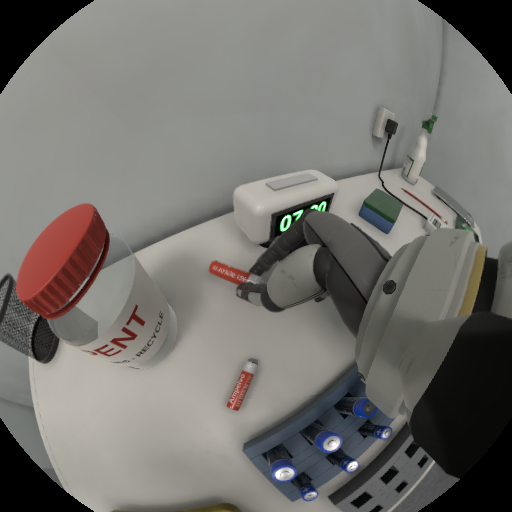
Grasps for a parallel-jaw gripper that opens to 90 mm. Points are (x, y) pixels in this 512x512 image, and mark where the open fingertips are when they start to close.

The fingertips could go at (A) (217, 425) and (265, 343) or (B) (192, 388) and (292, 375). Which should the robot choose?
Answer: A

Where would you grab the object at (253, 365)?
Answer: [[224, 377], [261, 392]]

